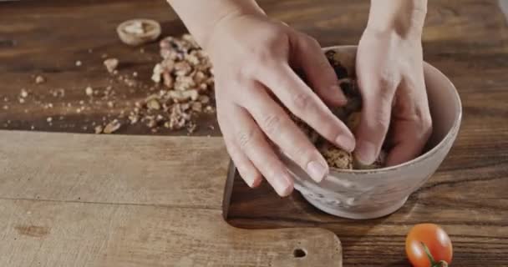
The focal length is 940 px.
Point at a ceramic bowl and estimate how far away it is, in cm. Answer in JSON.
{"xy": [387, 179], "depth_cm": 73.7}
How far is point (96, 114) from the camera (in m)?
0.940
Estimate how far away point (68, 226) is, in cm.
80.2
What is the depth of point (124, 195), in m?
0.827
